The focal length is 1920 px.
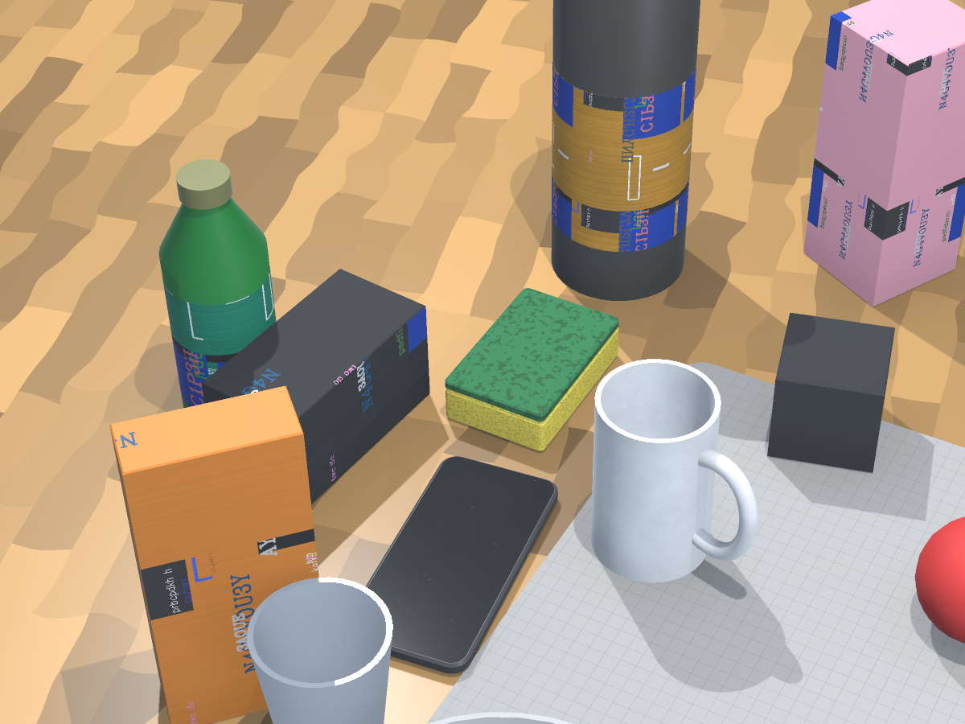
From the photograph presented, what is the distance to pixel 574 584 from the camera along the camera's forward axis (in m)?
1.055

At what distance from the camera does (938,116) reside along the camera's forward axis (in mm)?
1159

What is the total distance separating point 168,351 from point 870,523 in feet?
1.468

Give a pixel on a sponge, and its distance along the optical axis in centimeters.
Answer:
[531,368], 114.8 centimeters

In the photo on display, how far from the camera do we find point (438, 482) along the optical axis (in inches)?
43.55

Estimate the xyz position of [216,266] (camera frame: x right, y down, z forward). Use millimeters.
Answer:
(-149, -53, 1075)

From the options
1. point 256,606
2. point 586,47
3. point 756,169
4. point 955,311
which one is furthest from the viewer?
point 756,169

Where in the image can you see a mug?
(661, 475)

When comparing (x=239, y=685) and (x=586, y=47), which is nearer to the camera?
(x=239, y=685)

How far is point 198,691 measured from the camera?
96.9cm

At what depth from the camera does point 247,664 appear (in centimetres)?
96.8

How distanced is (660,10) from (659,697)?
1.289ft

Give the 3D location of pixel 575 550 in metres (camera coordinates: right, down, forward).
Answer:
(0.052, 0.105, 1.074)

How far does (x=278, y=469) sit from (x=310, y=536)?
0.050 m

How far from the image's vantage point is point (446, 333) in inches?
48.11

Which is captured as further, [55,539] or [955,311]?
[955,311]

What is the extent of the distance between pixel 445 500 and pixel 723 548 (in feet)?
0.541

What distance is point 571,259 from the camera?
1239 millimetres

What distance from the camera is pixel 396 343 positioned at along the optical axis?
3.675 feet
